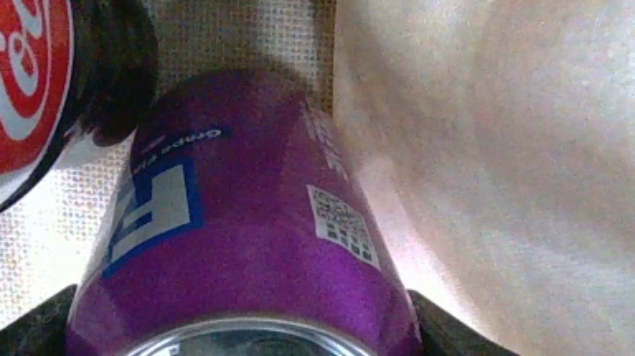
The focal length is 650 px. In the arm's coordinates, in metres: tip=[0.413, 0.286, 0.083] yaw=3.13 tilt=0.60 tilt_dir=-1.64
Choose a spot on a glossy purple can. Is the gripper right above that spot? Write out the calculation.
Glossy purple can: at (246, 236)
Going straight down, the gripper lands at: (242, 302)
Error right in the picture ≈ 0.001 m
Error up in the picture ≈ 0.027 m
Picture right, in the arm's axes = (cos(yaw), sin(yaw)) = (cos(3.13), sin(3.13)) = (-1.000, 0.012)
Picture up, in the arm's axes = (-sin(yaw), cos(yaw)) = (-0.012, -1.000)
Move = error right · picture right + error up · picture up = 0.001 · (-1.000, 0.012) + 0.027 · (-0.012, -1.000) = (-0.001, -0.027) m
Target = tip + move = (0.413, 0.286) + (-0.001, -0.027) = (0.412, 0.259) m
Distance to move = √((-0.001)² + (-0.027)²) = 0.027 m
Lined up (within 0.02 m)? 0.027 ≥ 0.02, so no
